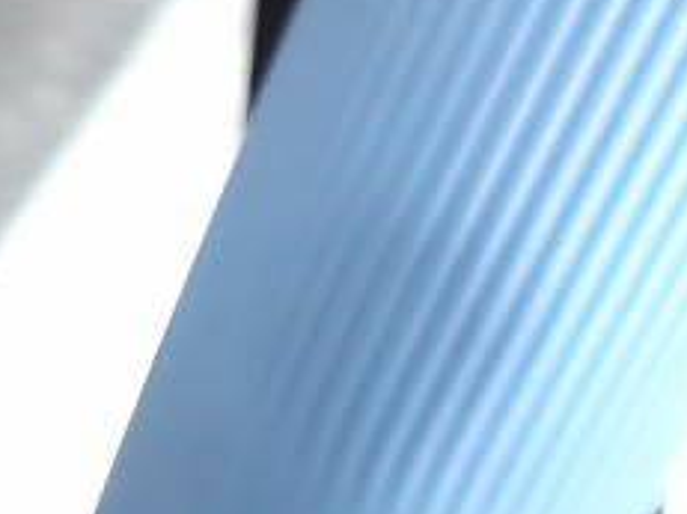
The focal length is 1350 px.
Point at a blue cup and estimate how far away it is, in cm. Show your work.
Location: (563, 120)
Opposite edges: (218, 206), (664, 474)
Size in pixels = sqrt((664 - 218)**2 + (474 - 206)**2) = 520 px
True size ~ 5.6 cm
Depth = focal length * true size / size in pixels = 1350 * 5.6 / 520 = 14.5 cm
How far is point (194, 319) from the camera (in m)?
0.150
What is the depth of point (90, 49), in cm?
40.2
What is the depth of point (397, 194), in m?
0.136
